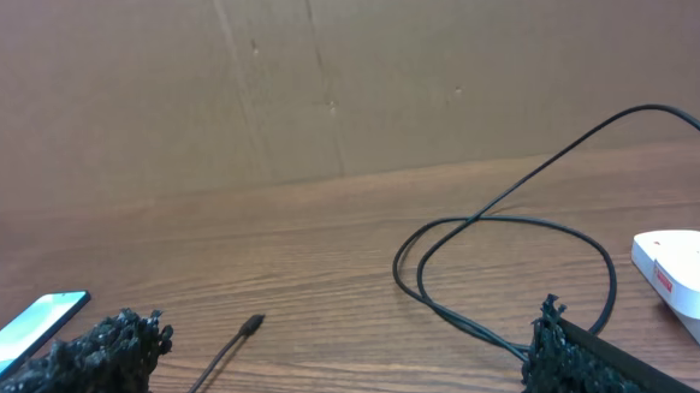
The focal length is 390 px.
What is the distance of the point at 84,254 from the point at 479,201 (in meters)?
0.59

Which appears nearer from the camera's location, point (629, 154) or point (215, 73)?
point (629, 154)

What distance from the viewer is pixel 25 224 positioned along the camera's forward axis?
2.550 feet

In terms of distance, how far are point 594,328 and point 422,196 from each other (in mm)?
277

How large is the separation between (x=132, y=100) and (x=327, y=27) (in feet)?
1.23

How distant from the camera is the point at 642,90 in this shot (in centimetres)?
52.2

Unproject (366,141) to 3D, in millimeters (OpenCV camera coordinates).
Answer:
(26, -89, 628)

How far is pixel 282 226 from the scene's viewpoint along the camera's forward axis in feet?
1.80

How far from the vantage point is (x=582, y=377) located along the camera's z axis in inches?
3.02

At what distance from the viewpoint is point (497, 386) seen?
0.897 feet

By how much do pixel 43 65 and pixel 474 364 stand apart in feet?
2.70

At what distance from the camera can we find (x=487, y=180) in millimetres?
541

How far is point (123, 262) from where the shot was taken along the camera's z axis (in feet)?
1.80

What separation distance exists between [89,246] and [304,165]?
1.211 ft

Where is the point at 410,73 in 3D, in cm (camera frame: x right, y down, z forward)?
(8.9, -18.0, 56.9)

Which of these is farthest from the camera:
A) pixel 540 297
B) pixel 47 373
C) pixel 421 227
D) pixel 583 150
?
pixel 583 150

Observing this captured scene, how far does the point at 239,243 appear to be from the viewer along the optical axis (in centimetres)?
53.0

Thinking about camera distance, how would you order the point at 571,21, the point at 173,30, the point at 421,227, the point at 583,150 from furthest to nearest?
the point at 173,30 → the point at 583,150 → the point at 571,21 → the point at 421,227

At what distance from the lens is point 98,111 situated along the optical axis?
0.70 meters

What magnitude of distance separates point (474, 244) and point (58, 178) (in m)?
0.82

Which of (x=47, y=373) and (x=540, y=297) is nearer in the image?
(x=47, y=373)

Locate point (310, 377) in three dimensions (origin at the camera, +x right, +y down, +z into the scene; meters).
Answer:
(-0.031, 0.145, 0.312)

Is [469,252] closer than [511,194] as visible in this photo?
Yes
